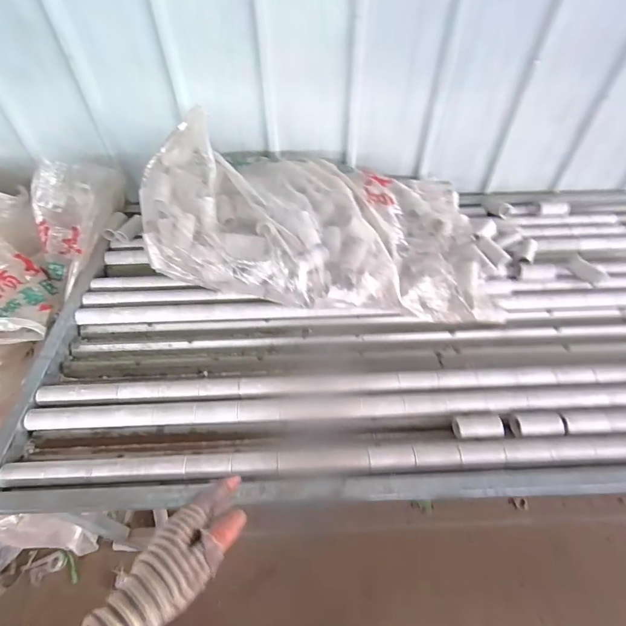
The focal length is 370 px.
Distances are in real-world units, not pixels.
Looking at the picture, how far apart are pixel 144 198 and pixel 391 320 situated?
0.638 meters

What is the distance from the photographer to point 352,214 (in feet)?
2.833

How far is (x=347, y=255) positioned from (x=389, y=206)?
0.197 metres

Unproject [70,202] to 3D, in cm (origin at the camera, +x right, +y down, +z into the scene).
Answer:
(-63.9, -29.0, 98.0)

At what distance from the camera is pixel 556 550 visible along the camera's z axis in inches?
46.05

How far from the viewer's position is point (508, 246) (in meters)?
0.991

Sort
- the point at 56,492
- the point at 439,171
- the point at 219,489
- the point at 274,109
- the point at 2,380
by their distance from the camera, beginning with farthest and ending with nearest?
the point at 439,171
the point at 274,109
the point at 2,380
the point at 56,492
the point at 219,489

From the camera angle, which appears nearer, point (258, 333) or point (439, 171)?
point (258, 333)

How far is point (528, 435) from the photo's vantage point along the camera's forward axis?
70.2cm

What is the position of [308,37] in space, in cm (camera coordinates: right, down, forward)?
(-1.0, -63.2, 85.3)

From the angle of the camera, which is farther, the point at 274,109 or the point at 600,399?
the point at 274,109

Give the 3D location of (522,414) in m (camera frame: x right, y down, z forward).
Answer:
(0.407, 0.198, 0.724)

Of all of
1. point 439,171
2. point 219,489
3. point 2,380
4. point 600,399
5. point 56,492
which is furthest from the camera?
point 439,171

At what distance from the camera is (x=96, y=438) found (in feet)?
2.350

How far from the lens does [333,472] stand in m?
0.649

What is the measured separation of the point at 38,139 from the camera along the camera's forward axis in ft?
3.221

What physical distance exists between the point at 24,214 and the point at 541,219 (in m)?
1.437

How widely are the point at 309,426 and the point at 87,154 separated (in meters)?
0.932

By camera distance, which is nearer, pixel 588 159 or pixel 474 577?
pixel 588 159

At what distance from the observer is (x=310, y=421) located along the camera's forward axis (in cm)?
72.9

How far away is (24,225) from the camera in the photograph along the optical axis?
100.8 centimetres

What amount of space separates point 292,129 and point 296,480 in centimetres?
87.4

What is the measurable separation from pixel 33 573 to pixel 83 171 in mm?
1167
